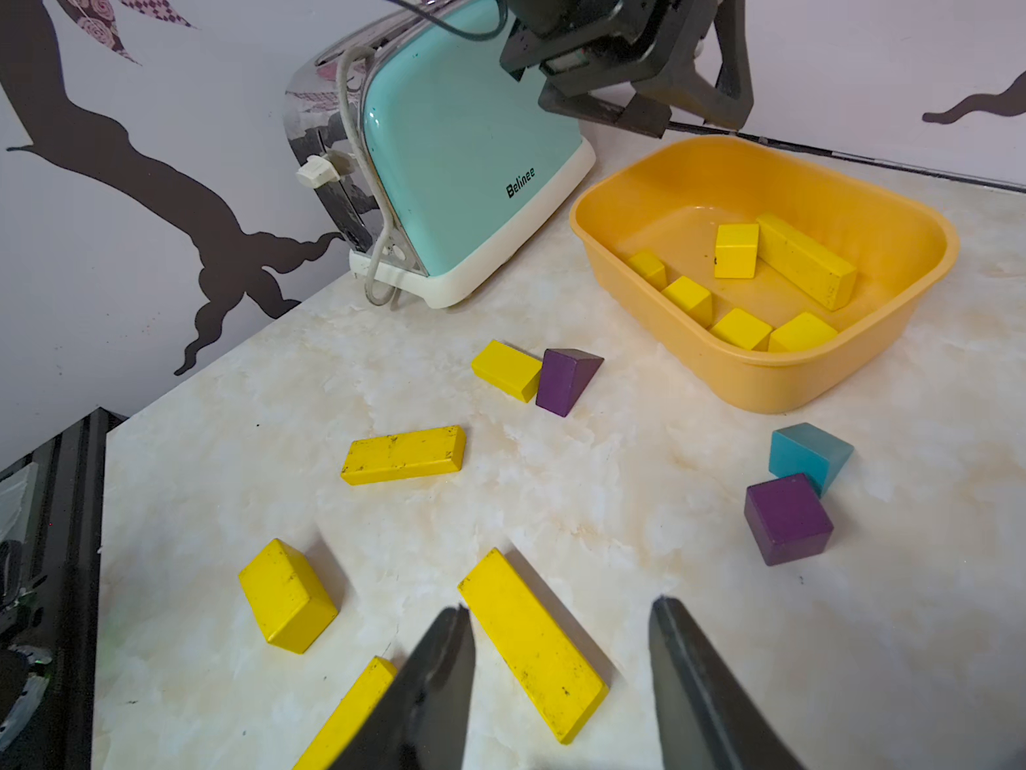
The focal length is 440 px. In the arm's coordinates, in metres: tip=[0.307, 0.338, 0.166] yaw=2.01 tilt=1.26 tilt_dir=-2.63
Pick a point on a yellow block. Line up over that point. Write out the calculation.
Yellow block: pixel (561, 683)
Where the gripper would land: (643, 747)
Gap right in the picture ≈ -0.034 m
Gap up in the picture ≈ 0.022 m
Picture right, in the arm's axes = (cos(yaw), sin(yaw)) = (cos(2.01), sin(2.01)) = (-0.425, 0.905)
Picture up, in the arm's axes = (-sin(yaw), cos(yaw)) = (-0.905, -0.425)
Move = gap right * picture right + gap up * picture up = -0.034 * (-0.425, 0.905) + 0.022 * (-0.905, -0.425) = (-0.005, -0.040) m
Target = tip + move = (0.307, 0.338) + (-0.005, -0.040) = (0.302, 0.298) m
Length of the move = sqrt((-0.005)^2 + (-0.040)^2) = 0.040 m
Lined up before moving (within 0.02 m)? 0.040 >= 0.02, so no
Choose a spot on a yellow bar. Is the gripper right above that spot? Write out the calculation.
Yellow bar: pixel (417, 454)
Where the gripper would land: (643, 747)
Gap right in the picture ≈ -0.141 m
Gap up in the picture ≈ 0.159 m
Picture right, in the arm's axes = (cos(yaw), sin(yaw)) = (cos(2.01), sin(2.01)) = (-0.425, 0.905)
Picture up, in the arm's axes = (-sin(yaw), cos(yaw)) = (-0.905, -0.425)
Move = gap right * picture right + gap up * picture up = -0.141 * (-0.425, 0.905) + 0.159 * (-0.905, -0.425) = (-0.084, -0.195) m
Target = tip + move = (0.307, 0.338) + (-0.084, -0.195) = (0.223, 0.143) m
Length of the move = sqrt((-0.084)^2 + (-0.195)^2) = 0.212 m
Lined up (within 0.02 m)? 0.212 >= 0.02, so no
